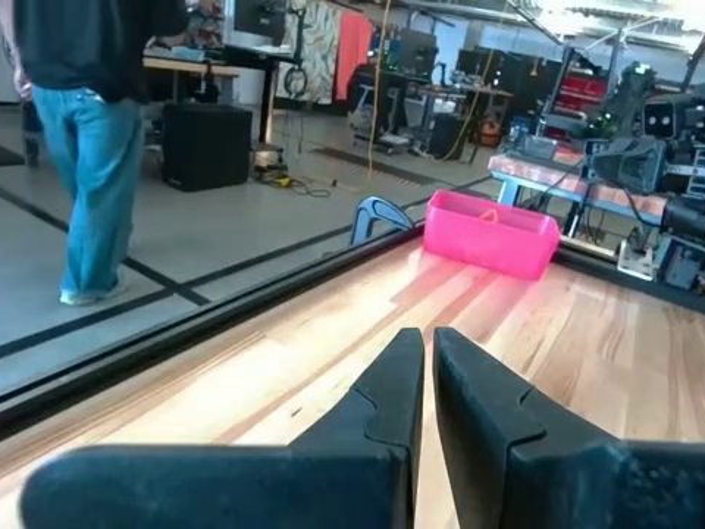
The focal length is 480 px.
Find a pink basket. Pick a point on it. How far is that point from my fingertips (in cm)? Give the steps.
Where the fingertips would meet: at (432, 352), depth ≈ 11.0 cm
Pink basket: at (500, 237), depth ≈ 63.8 cm
Ahead = object depth - fingertip depth = 63.8 - 11.0 = 52.8 cm
Right of the fingertips ≈ 14.0 cm
Down from the fingertips ≈ -6.1 cm
Total distance = √(ahead² + right² + down²) = √(52.8² + 14.0² + (-6.1)²) = 55.0 cm
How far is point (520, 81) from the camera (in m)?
4.578
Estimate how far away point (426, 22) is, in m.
4.583
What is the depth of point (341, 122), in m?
5.125
